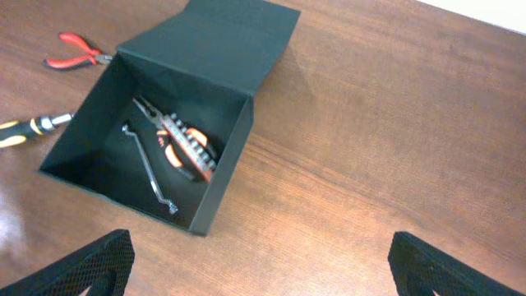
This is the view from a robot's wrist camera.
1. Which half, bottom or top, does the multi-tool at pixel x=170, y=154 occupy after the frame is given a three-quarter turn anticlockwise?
Top
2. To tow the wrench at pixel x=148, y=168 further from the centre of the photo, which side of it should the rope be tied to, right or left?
Left
